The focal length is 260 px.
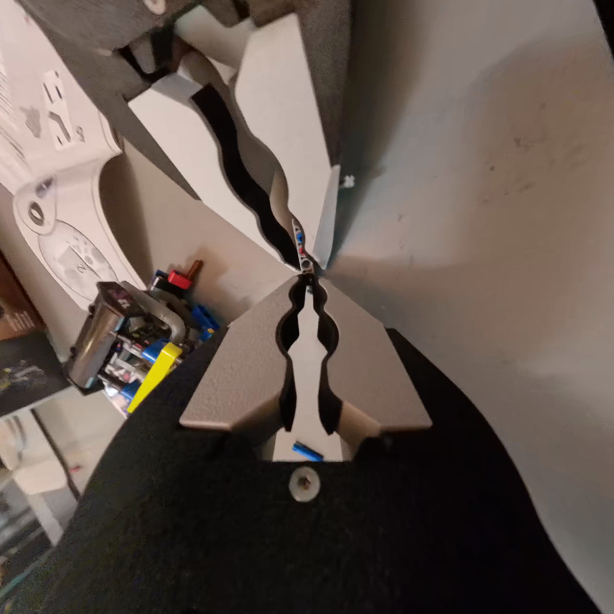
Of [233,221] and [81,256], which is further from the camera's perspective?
[81,256]

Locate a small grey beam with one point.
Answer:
(301, 247)

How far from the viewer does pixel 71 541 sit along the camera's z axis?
0.045 meters

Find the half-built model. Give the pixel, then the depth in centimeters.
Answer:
(133, 335), 14.0 centimeters

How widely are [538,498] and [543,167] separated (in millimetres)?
174

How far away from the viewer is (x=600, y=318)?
0.118 meters

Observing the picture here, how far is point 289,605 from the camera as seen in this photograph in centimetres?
3.7

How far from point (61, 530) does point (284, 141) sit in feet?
2.065

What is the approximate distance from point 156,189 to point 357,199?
0.148 metres

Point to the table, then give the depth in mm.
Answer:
[465,232], 129 mm

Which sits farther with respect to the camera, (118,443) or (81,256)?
(81,256)

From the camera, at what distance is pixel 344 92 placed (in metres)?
0.077

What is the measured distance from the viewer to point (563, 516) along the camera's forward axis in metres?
0.143

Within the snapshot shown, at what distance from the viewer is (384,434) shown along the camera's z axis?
0.207 ft

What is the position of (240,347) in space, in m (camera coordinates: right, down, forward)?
(-0.023, 0.014, 0.087)

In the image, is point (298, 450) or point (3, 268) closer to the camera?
point (298, 450)

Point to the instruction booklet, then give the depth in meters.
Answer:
(50, 139), 0.204 meters

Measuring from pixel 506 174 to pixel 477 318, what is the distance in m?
0.069

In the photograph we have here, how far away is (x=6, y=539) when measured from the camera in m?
0.636

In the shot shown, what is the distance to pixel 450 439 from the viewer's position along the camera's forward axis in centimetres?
6.2

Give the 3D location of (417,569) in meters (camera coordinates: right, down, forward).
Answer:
(0.017, 0.041, 0.040)
